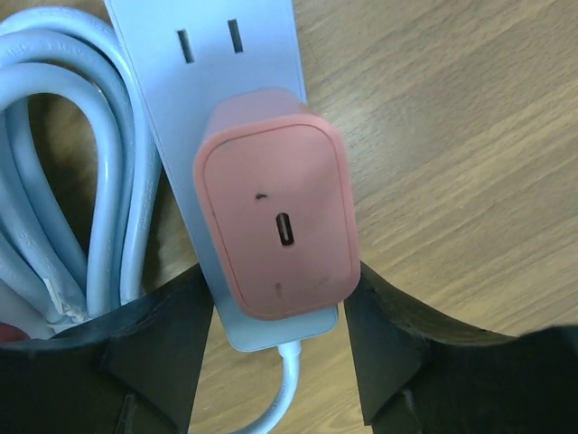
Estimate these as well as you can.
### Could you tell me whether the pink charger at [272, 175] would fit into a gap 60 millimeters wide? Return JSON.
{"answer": true}

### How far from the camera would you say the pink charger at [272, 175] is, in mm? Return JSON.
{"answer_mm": 70}

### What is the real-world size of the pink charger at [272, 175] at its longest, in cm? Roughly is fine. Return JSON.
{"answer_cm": 6}

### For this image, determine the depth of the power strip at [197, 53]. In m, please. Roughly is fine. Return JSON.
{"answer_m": 0.09}

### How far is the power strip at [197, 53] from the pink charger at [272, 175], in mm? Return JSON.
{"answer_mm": 44}

